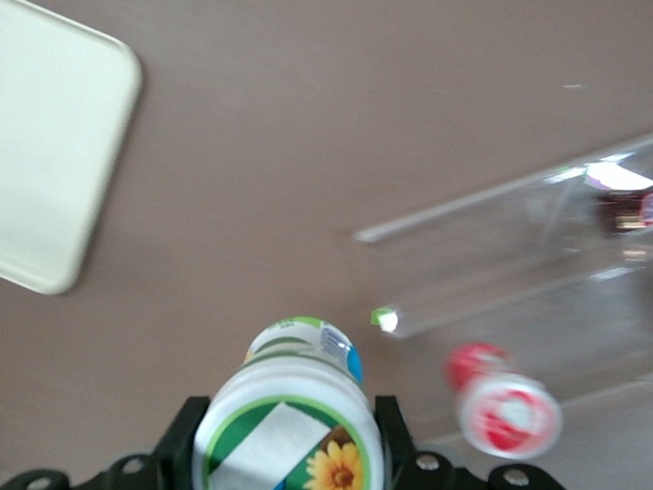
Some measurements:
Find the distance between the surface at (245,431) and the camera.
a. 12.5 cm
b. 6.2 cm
a.
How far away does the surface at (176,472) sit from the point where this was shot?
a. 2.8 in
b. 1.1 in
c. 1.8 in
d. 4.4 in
d.
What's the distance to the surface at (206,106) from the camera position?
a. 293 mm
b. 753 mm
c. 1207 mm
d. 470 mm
d.
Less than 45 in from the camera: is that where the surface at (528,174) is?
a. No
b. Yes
b.
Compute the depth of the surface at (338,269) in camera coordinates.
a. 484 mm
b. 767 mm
a.
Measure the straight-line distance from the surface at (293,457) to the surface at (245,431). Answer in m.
0.014 m.
